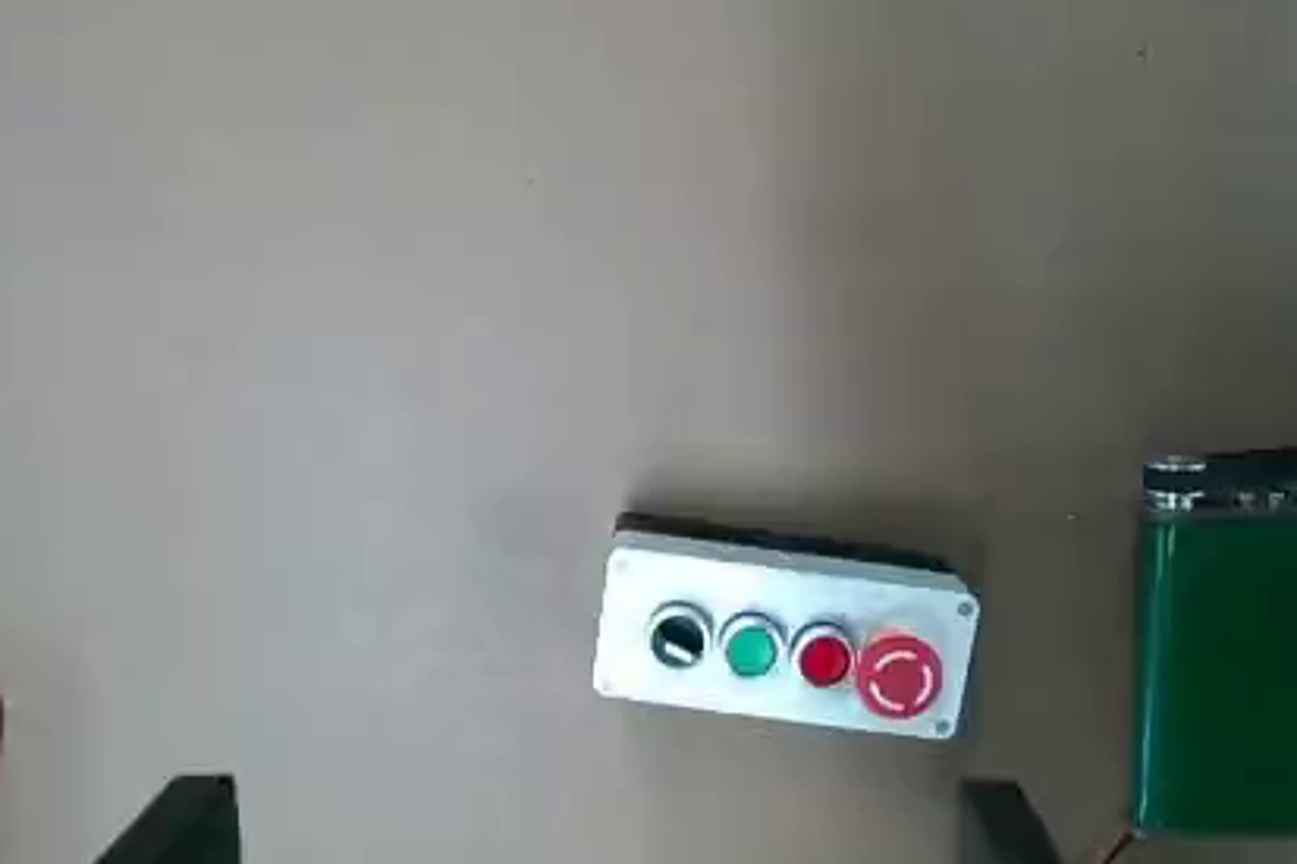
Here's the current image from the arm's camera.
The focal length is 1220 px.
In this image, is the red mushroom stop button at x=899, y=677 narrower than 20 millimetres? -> Nope.
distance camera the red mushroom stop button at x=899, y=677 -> About 540 millimetres.
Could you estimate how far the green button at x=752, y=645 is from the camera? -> About 547 millimetres.
